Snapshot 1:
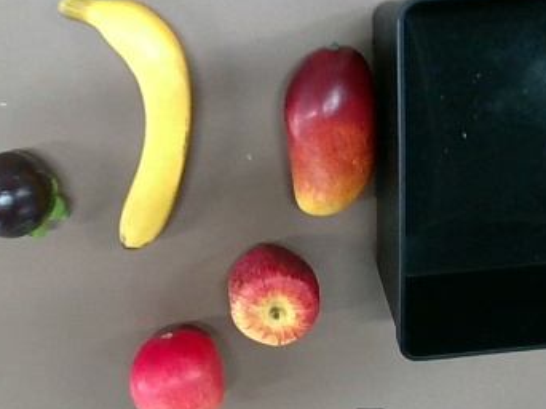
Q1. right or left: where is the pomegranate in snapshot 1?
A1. left

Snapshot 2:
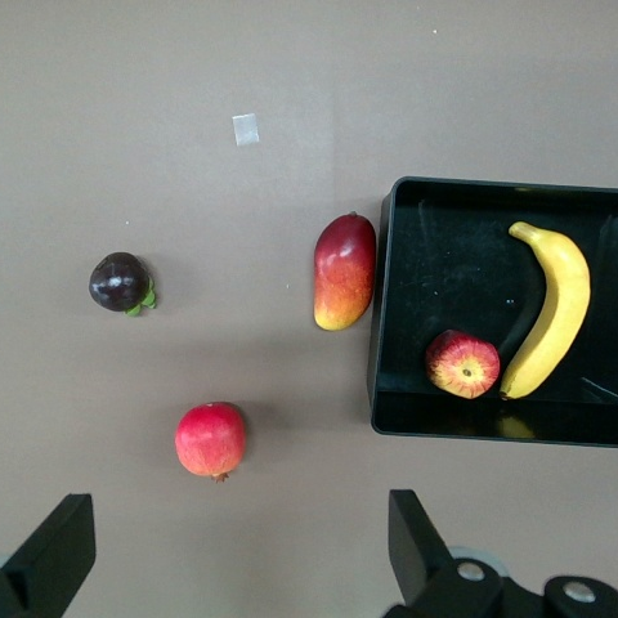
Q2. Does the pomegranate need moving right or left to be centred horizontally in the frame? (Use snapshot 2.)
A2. right

